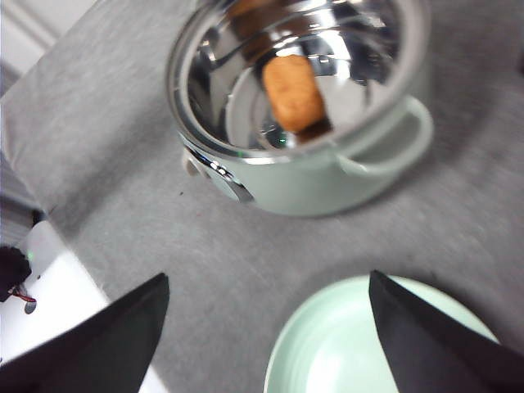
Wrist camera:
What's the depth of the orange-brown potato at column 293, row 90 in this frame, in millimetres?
Depth: 345 mm.
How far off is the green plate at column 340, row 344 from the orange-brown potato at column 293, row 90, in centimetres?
23.3 cm
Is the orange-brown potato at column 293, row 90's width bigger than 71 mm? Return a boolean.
False
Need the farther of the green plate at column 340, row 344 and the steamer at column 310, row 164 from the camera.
The green plate.
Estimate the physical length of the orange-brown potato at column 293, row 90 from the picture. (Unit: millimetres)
79 mm, roughly.
